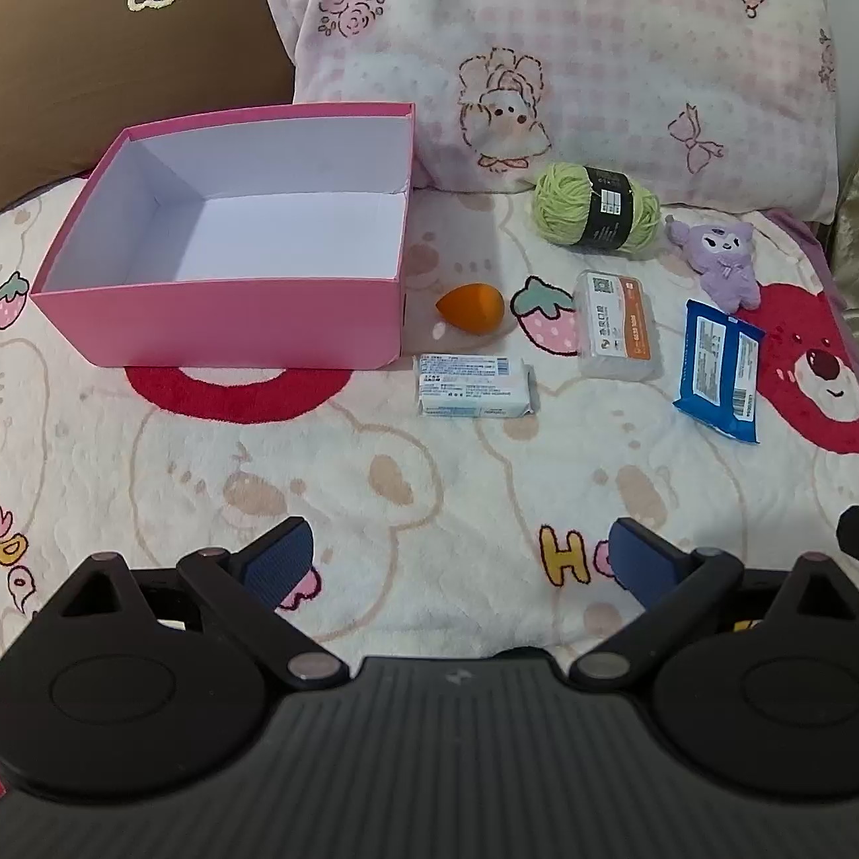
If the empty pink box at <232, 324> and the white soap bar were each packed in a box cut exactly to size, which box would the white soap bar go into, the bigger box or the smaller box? the smaller box
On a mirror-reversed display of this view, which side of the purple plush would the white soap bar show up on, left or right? right
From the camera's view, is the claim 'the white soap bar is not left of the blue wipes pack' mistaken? yes
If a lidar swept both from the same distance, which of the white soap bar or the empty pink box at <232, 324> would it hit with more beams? the empty pink box
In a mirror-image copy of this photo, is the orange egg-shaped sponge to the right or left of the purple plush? right
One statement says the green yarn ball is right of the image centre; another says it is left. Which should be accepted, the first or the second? the first
